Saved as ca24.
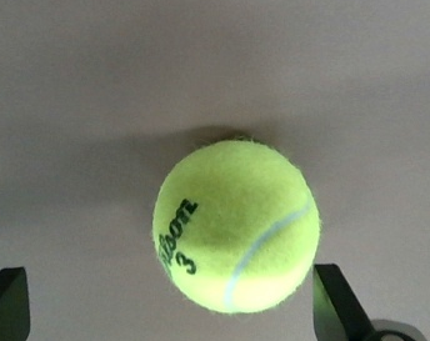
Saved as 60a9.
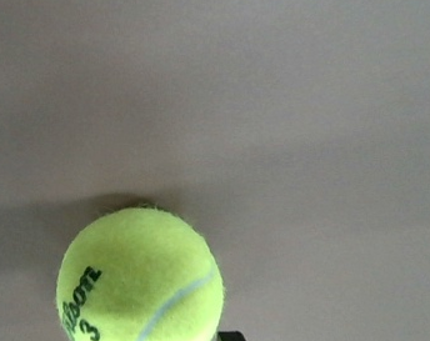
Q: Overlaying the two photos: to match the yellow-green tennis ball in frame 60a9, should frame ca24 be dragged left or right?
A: left
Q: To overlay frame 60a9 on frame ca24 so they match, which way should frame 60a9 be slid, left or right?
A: right
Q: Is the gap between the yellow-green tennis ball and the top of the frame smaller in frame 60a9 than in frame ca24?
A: no
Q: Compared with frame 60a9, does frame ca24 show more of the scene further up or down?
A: down
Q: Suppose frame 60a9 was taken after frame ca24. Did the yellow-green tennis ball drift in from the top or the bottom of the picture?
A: the top
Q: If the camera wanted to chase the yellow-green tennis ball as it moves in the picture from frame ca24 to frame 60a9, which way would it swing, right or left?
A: left
